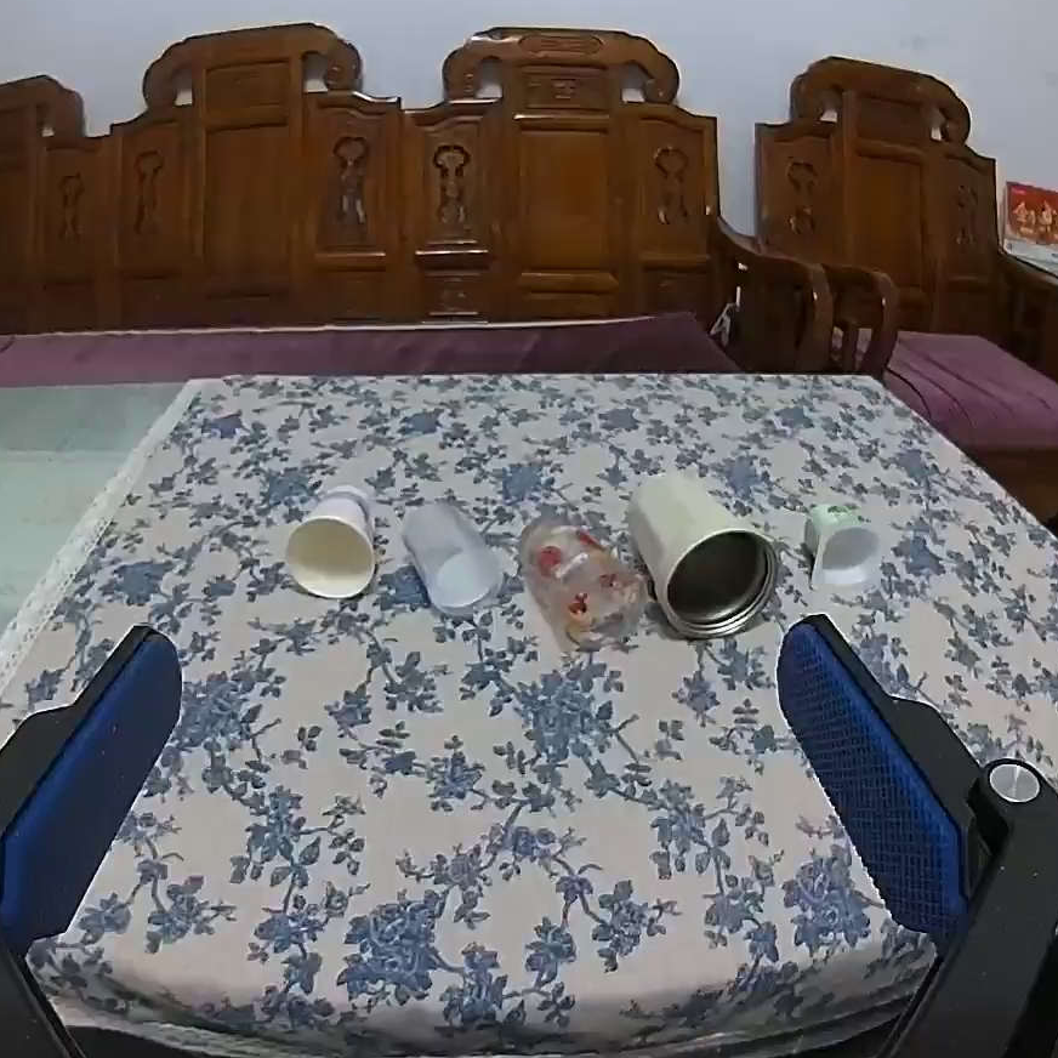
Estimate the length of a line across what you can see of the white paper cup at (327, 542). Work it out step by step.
Physical span: about 6.8 cm
Edge pixels: (286, 542), (374, 542)
Apparent span = 374 - 286 = 88 px
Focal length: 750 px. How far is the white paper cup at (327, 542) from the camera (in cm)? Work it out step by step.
Depth = focal length * physical span / apparent span = 750 * 6.8 / 88 = 58.0 cm
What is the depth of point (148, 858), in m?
0.336
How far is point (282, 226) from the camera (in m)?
1.578
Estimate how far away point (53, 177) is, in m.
1.541
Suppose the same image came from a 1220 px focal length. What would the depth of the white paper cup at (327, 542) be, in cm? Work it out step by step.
Depth = focal length * physical span / apparent span = 1220 * 6.8 / 88 = 94.3 cm
